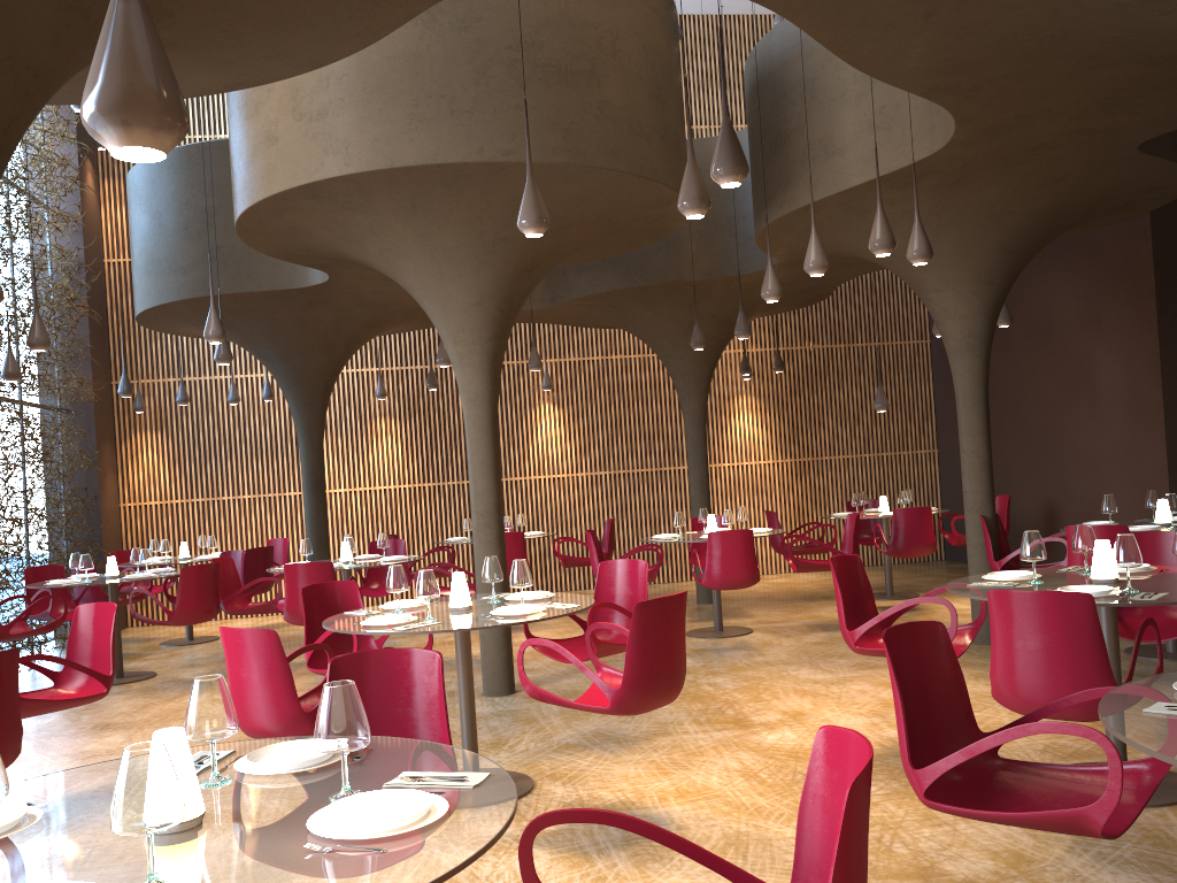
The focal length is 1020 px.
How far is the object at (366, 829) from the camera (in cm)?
242.5
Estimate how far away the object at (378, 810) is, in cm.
242.5
